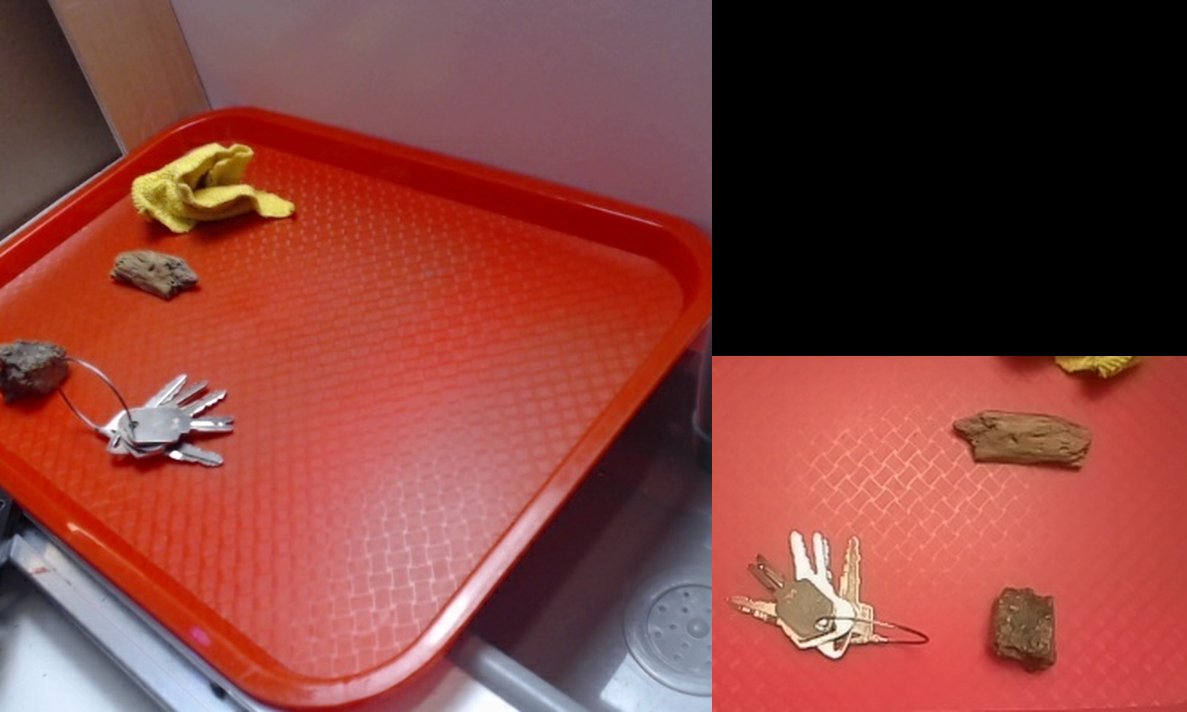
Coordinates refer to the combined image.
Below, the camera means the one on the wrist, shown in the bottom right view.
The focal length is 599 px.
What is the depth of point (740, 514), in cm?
29.9
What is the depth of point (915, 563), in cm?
29.5
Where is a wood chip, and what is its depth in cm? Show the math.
Position in the image: (1021, 438)
Opposite edges: (955, 433), (1090, 445)
Apparent size = √((1090 − 955)² + (445 − 433)²) = 136 px
Real size ≈ 6.7 cm
Depth = focal length × real size / apparent size = 599 × 6.7 / 136 = 29.5 cm
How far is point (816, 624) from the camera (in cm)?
29.1
